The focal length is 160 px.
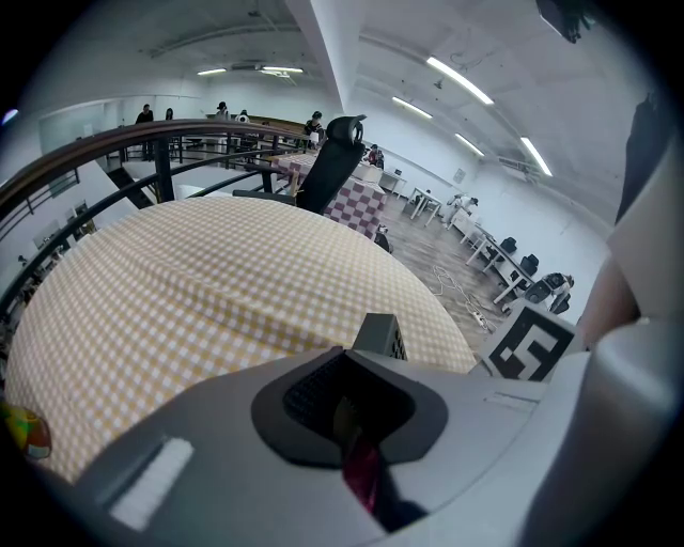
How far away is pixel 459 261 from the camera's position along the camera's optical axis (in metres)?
3.169

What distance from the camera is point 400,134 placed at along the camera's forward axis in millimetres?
4769

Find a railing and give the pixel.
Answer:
[107,150]

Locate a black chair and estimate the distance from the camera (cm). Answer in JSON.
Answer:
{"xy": [330, 160], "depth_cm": 80.6}

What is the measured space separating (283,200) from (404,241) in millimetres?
2653

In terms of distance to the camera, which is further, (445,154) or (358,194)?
(445,154)

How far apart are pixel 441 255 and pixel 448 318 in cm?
319.6

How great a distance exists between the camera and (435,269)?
2.470 metres

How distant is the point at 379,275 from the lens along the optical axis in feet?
1.337

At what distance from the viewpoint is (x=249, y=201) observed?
45.8 centimetres

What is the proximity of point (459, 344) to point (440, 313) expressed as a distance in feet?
0.301

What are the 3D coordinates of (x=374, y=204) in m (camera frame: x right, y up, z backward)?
(0.280, 0.589, -1.338)

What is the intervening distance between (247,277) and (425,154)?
7.503 m

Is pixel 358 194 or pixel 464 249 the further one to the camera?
pixel 464 249

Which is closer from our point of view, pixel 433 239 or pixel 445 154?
pixel 433 239

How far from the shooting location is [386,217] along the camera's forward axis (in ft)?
11.804

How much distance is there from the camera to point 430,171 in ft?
17.850

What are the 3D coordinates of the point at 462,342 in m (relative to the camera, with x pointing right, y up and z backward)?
(0.296, -0.175, -0.329)

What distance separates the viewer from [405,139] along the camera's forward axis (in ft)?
15.977
